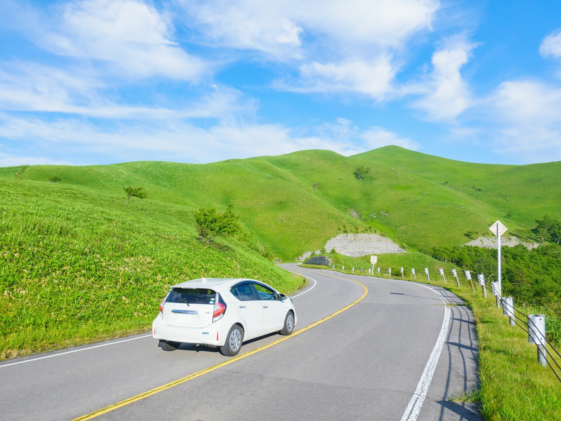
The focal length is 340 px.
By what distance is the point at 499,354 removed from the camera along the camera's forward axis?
706cm

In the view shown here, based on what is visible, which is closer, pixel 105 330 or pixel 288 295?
pixel 105 330

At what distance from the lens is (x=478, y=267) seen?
7781 centimetres

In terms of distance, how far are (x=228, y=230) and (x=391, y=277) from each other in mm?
20543

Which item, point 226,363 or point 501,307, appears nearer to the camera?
point 226,363

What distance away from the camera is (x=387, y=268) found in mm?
63794

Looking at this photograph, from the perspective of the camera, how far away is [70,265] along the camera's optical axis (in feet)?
37.0

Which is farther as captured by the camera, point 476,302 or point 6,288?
point 476,302

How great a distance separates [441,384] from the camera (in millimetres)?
5806

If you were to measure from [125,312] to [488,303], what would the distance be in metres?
13.7

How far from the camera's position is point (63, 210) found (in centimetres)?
1866

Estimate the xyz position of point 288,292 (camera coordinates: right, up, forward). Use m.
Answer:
(0.47, -4.95, 20.68)

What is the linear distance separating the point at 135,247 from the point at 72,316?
247 inches

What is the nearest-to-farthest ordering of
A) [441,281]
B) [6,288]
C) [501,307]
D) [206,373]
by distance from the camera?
[206,373] → [6,288] → [501,307] → [441,281]

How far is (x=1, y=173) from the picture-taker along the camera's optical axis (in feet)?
232

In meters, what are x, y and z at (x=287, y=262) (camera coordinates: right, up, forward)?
(1.45, -10.78, 71.17)

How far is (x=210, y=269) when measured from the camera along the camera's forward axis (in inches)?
703

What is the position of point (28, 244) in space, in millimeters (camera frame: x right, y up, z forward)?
(-8224, -1127, 11041)

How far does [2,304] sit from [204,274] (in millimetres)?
9017

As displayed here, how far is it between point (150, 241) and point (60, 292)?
791 centimetres

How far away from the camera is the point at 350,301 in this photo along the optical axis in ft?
53.9

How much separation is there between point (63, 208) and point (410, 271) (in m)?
57.4

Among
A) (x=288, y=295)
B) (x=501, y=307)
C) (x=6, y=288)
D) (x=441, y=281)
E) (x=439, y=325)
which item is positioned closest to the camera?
(x=6, y=288)
